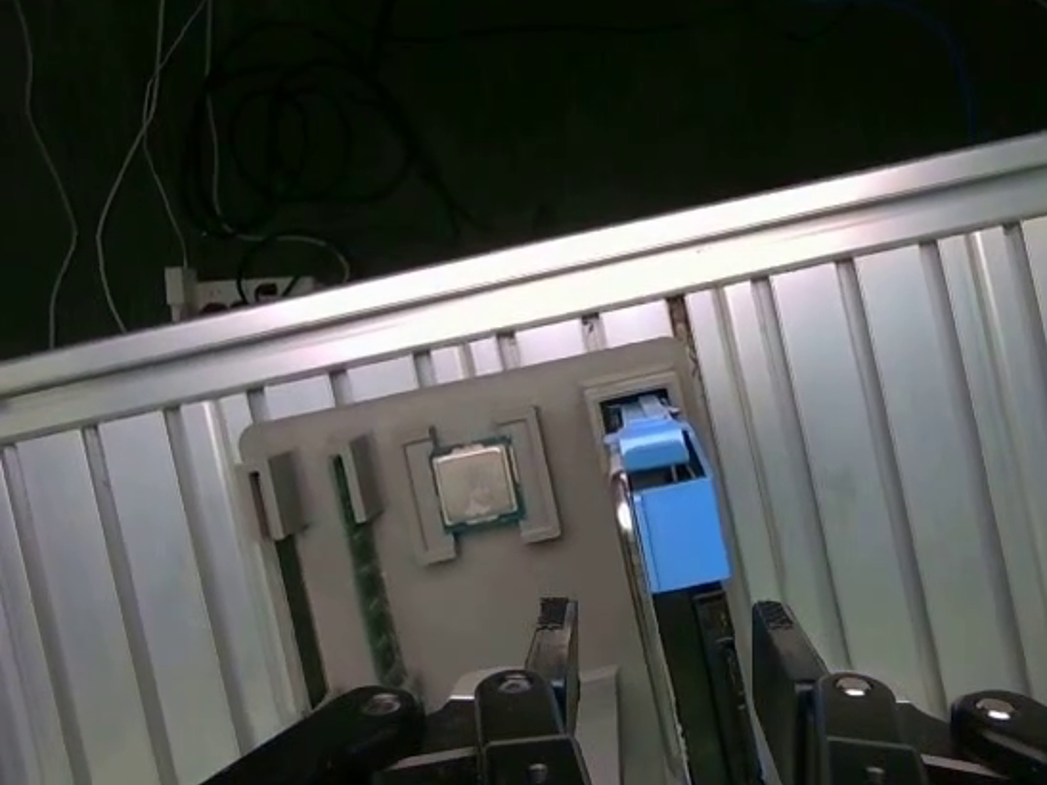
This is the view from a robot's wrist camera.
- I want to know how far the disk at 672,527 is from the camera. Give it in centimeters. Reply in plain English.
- The disk at 672,527 appears at a camera distance of 19.0 cm.
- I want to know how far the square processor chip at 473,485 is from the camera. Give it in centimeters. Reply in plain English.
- The square processor chip at 473,485 appears at a camera distance of 32.9 cm.
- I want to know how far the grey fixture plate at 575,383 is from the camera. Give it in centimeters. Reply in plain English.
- The grey fixture plate at 575,383 appears at a camera distance of 34.2 cm.
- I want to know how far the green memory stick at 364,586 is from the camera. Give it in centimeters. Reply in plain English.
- The green memory stick at 364,586 appears at a camera distance of 32.1 cm.
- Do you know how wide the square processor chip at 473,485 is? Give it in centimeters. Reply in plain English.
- The true width of the square processor chip at 473,485 is 3.6 cm.
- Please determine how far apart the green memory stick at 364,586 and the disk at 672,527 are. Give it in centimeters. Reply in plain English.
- In the real scene, the green memory stick at 364,586 and the disk at 672,527 are separated by 18.8 cm, point to point.
